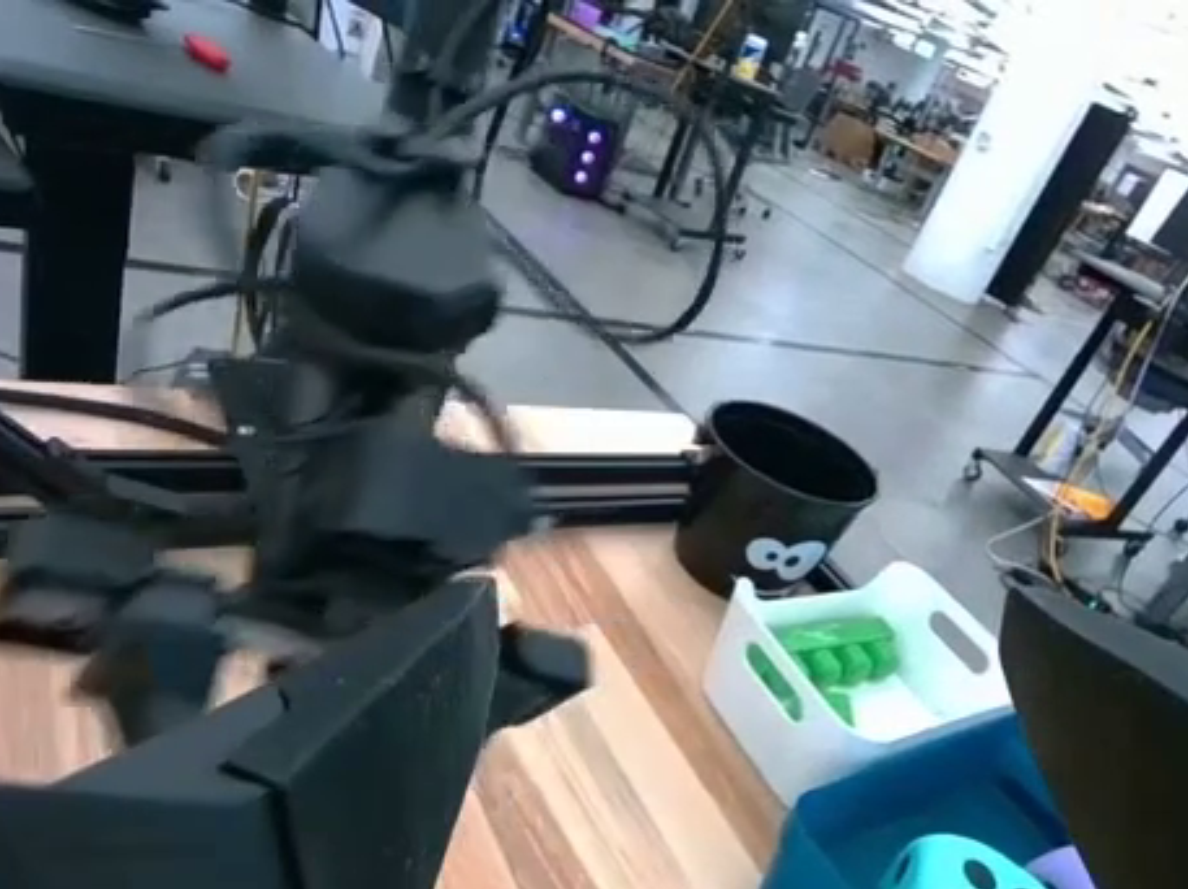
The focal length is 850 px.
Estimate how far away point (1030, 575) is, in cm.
300.2
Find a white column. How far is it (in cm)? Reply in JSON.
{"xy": [1064, 42], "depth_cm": 508.0}
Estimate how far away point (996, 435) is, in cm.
428.1
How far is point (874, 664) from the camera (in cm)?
63.0
